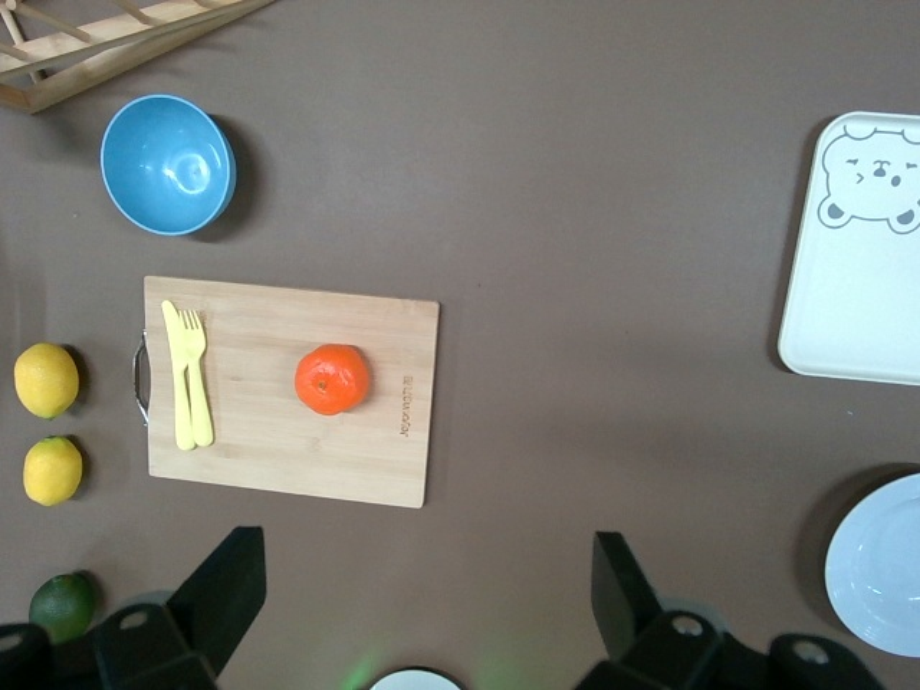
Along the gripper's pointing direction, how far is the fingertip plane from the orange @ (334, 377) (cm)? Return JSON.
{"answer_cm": 40.0}
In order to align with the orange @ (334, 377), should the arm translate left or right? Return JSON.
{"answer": "left"}
